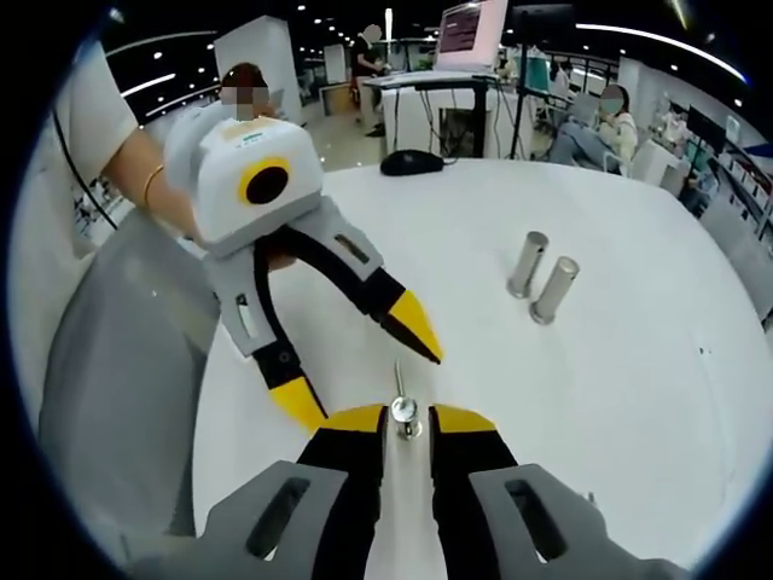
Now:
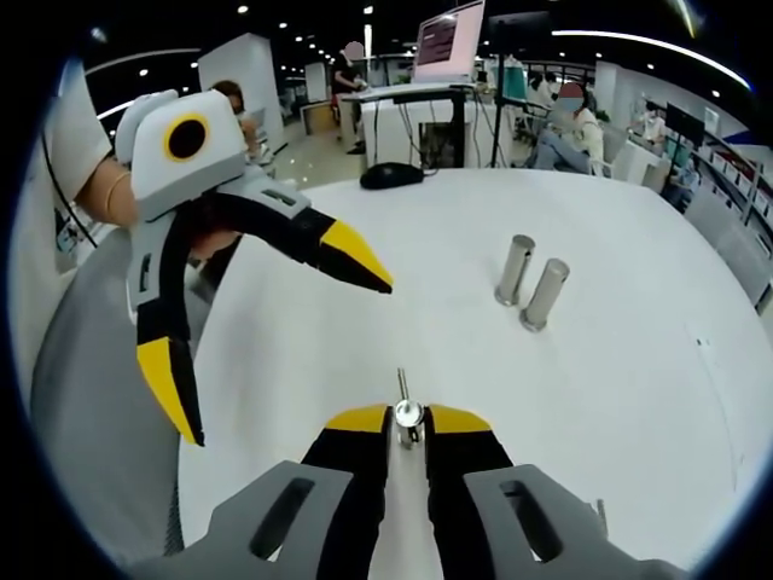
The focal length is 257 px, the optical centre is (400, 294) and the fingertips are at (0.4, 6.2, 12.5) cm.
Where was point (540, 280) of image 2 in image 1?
[550, 276]
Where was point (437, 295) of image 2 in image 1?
[451, 285]
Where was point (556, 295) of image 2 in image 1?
[565, 292]
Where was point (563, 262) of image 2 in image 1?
[573, 261]
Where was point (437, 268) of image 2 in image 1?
[453, 259]
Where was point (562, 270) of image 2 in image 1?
[572, 268]
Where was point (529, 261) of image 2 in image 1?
[542, 257]
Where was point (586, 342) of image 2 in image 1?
[590, 340]
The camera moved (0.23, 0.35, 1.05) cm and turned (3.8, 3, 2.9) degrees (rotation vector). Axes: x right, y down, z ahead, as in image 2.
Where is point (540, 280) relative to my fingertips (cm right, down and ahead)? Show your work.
Match in image 1: (550, 276)
Lens distortion: too large to triangulate
Estimated depth ≈ 17.6 cm
Right of the camera ≈ 10.7 cm
Down from the camera ≈ -1.1 cm
From the fingertips = (right, down, depth) − fingertips = (10.7, -1.1, 17.6) − (0.4, 6.2, 12.5) = (10.3, -7.3, 5.1) cm
Between the fingers? no
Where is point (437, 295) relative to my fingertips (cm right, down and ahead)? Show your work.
Match in image 1: (451, 285)
Lens distortion: small
With the camera's turn undone = (451, 285) rotated by (-3.8, -3, -2.9) degrees = (437, 300)
Parallax in y = 300 − 295 = 5 px, too small to triangulate
Estimated depth ≈ 23.3 cm
Right of the camera = (x − centre x) × depth / focal length = (437 − 400) × 23.3 / 257 = 3.4 cm
Down from the camera = (y − centre y) × depth / focal length = (295 − 294) × 23.3 / 257 = 0.1 cm
From the fingertips = (right, down, depth) − fingertips = (3.4, 0.1, 23.3) − (0.4, 6.2, 12.5) = (3.0, -6.1, 10.8) cm
Between the fingers? no
